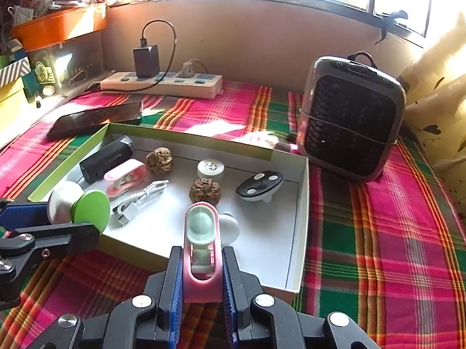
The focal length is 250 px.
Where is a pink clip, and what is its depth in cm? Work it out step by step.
Position in the image: (131, 172)
Edges: (107, 187), (145, 164)
Apparent size = sqrt((145 - 107)^2 + (187 - 164)^2) = 44 px
Physical size ≈ 4.6 cm
Depth = focal length * physical size / apparent size = 250 * 4.6 / 44 = 26.1 cm
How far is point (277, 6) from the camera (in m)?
0.376
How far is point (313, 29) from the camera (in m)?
0.376
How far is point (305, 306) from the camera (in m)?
0.156
